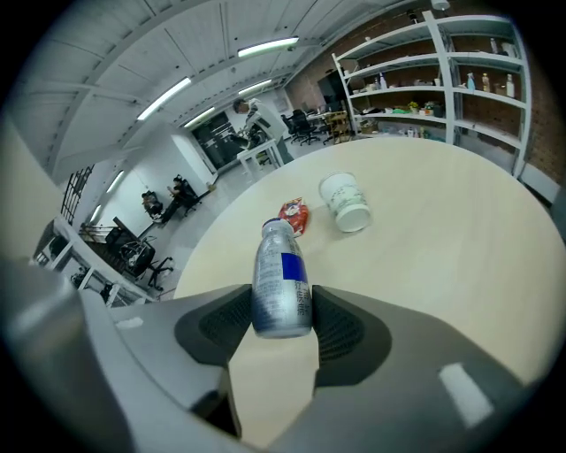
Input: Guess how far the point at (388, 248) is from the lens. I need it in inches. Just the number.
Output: 6.4
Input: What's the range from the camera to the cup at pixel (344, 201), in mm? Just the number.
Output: 187
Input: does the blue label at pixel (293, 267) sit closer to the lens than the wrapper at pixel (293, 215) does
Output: Yes
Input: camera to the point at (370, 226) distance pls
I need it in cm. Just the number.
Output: 19.9
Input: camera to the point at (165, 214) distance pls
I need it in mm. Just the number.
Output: 3092
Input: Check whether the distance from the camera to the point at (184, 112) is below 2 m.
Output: No
